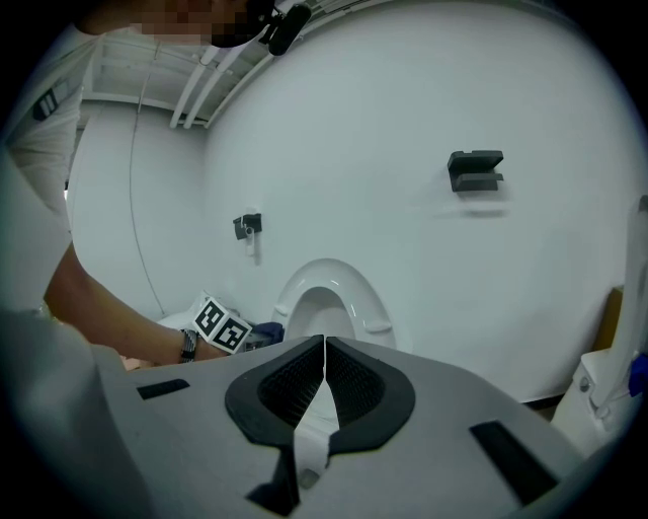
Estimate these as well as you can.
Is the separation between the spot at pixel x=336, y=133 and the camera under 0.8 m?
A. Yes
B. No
A
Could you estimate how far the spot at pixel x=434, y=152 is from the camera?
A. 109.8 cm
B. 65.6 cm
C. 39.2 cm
C
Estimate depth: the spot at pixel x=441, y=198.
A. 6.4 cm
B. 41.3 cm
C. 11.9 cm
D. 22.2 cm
B
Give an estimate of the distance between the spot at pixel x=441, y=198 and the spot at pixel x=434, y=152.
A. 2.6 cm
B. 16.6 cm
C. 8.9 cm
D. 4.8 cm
B
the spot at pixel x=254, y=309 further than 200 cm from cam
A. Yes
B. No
B
